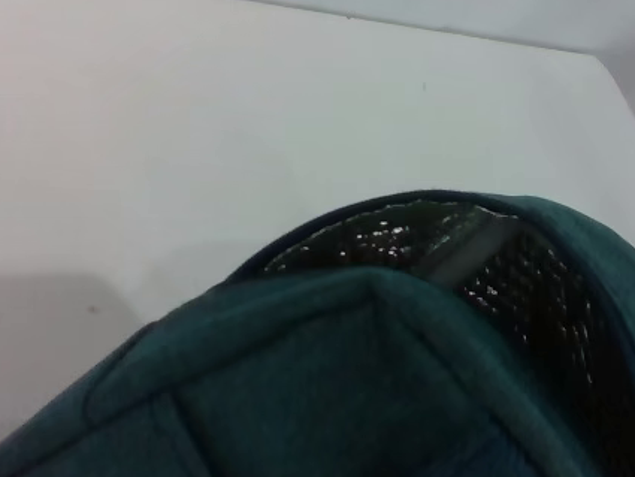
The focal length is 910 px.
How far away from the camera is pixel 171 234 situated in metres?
0.380

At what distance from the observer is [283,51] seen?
0.498m

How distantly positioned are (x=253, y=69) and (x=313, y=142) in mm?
48

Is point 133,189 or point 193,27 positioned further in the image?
point 193,27

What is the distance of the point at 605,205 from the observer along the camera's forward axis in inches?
27.12

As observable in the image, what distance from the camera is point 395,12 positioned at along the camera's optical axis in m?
0.582

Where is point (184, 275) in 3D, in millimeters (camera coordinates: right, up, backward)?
(-54, -15, -374)

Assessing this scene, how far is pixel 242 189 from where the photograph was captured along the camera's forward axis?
16.68 inches

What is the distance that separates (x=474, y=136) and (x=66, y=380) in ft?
1.181

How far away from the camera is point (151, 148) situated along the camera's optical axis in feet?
1.304

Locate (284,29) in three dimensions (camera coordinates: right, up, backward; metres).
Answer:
(-0.018, 0.115, -0.509)

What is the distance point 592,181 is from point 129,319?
453 mm

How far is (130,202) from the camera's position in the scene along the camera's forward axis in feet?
1.228

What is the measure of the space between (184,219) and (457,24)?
0.323m

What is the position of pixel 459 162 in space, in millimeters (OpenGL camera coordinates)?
(89, 48, -571)

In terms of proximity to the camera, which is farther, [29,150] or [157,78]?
[157,78]

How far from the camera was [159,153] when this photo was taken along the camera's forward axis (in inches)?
15.70

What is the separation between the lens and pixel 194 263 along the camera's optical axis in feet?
1.250

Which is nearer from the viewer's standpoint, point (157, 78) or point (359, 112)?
point (157, 78)

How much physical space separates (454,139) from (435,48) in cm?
7.6

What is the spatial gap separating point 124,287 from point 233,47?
0.169 meters

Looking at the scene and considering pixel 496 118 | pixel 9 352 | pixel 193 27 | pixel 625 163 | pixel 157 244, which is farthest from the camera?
pixel 625 163

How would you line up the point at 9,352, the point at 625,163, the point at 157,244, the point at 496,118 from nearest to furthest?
1. the point at 9,352
2. the point at 157,244
3. the point at 496,118
4. the point at 625,163
